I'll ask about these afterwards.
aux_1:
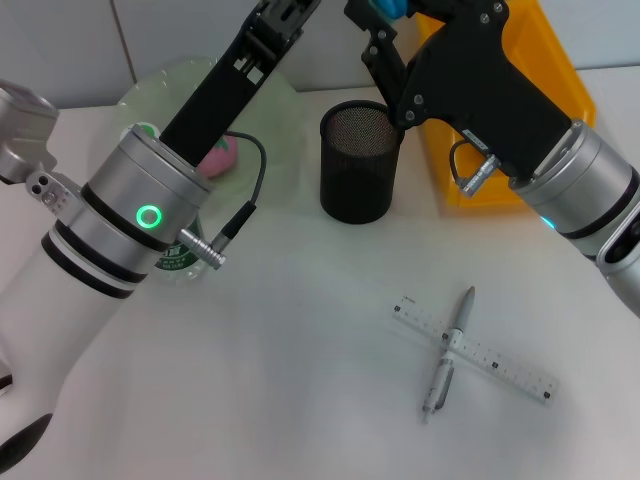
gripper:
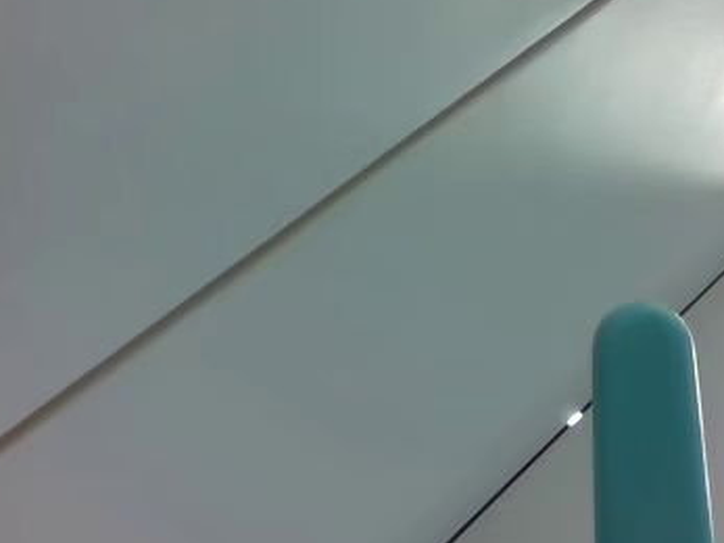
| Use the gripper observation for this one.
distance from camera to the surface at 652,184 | 0.79 m |
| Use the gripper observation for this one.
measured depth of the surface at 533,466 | 0.90 m |
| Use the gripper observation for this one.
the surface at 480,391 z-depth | 0.77 m |
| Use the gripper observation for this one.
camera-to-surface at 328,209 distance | 0.54 m |
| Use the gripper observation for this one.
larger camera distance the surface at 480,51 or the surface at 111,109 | the surface at 480,51 |
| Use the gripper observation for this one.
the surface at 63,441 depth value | 0.49 m |
